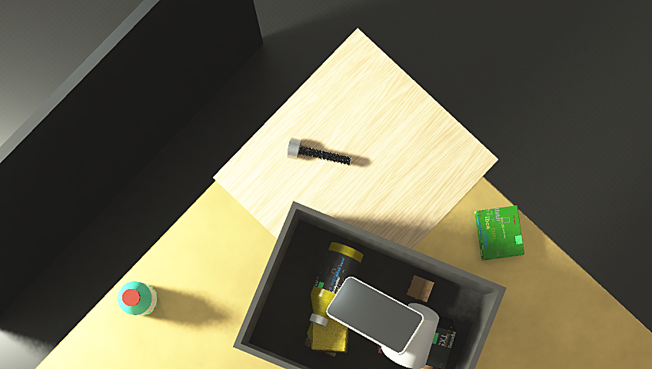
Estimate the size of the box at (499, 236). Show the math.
Actual size ≈ 8.7 cm
Edges: (496, 208), (502, 256)
Size in pixels = √((502 − 496)² + (256 − 208)²) = 48 px
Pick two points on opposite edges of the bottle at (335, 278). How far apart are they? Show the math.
Actual size ≈ 14.1 cm
Edges: (316, 324), (348, 247)
Size in pixels = √((348 − 316)² + (324 − 247)²) = 83 px
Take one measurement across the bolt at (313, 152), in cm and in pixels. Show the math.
Actual size ≈ 11.7 cm
Edges: (287, 147), (350, 161)
Size in pixels = √((350 − 287)² + (161 − 147)²) = 65 px
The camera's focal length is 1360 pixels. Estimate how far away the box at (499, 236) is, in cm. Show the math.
Depth = focal length × actual size / size in pixels = 1360 × 8.7 / 48 = 246.5 cm
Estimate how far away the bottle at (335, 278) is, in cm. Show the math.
Depth = focal length × actual size / size in pixels = 1360 × 14.1 / 83 = 231.0 cm
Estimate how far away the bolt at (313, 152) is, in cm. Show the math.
Depth = focal length × actual size / size in pixels = 1360 × 11.7 / 65 = 244.8 cm
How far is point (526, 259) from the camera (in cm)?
247.1
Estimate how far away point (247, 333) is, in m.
2.32
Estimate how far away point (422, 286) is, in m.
2.42
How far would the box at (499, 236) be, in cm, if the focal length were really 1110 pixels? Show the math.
Depth = focal length × actual size / size in pixels = 1110 × 8.7 / 48 = 201.2 cm
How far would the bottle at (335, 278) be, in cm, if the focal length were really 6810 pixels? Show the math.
Depth = focal length × actual size / size in pixels = 6810 × 14.1 / 83 = 1156.9 cm
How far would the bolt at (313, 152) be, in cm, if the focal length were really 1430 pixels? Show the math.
Depth = focal length × actual size / size in pixels = 1430 × 11.7 / 65 = 257.4 cm
